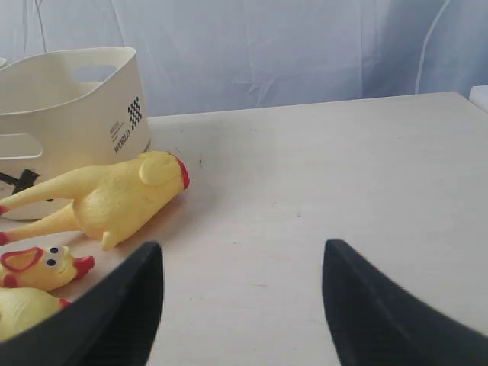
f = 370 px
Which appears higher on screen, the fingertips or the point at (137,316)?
In the 2D image, the fingertips appear higher than the point at (137,316).
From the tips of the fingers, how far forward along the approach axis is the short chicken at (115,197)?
Around 23.8 centimetres to go.
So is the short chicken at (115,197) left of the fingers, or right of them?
That's left.
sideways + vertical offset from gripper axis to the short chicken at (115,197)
It's 12.3 centimetres left and 8.7 centimetres down in the gripper's frame.
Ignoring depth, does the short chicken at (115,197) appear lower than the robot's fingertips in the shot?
No.
